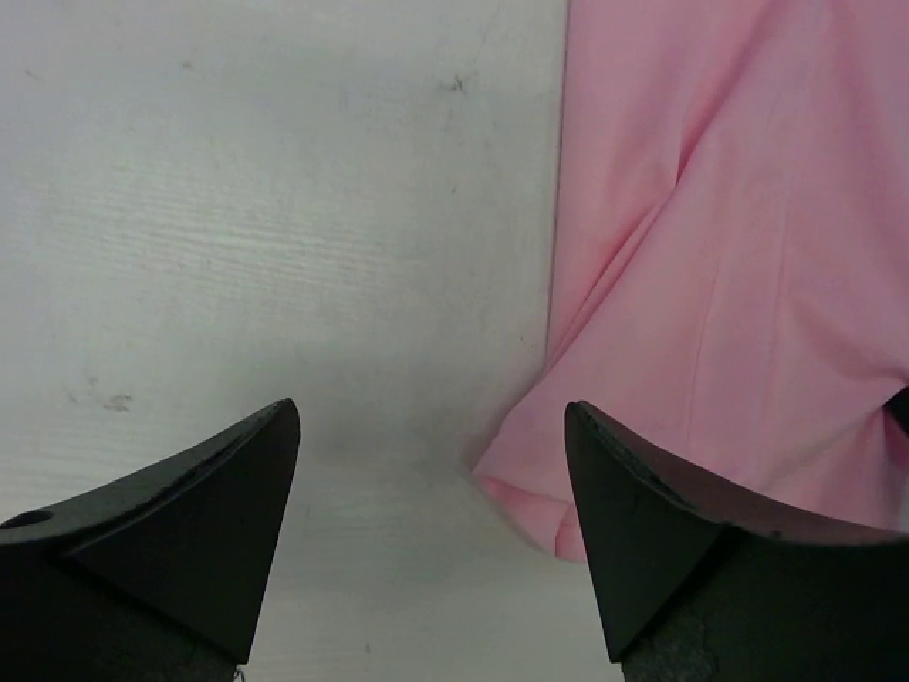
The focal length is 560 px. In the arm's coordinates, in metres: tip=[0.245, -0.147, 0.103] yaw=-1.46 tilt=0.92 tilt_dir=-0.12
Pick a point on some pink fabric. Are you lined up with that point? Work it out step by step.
Pink fabric: pixel (730, 284)
Spot straight below the gripper: (380, 388)
Error right in the image ≈ 0.175 m
Error up in the image ≈ 0.050 m
Image right, in the arm's axes = (cos(yaw), sin(yaw)) = (cos(-1.46), sin(-1.46)) = (0.111, -0.994)
Image up, in the arm's axes = (-sin(yaw), cos(yaw)) = (0.994, 0.111)
Move = error right · image right + error up · image up = 0.175 · (0.111, -0.994) + 0.050 · (0.994, 0.111) = (0.069, -0.168) m
Target = tip + move = (0.245, -0.147) + (0.069, -0.168) = (0.314, -0.315) m
Length of the move = √(0.069² + (-0.168)²) = 0.182 m
Lined up (within 0.02 m)? 0.182 ≥ 0.02, so no
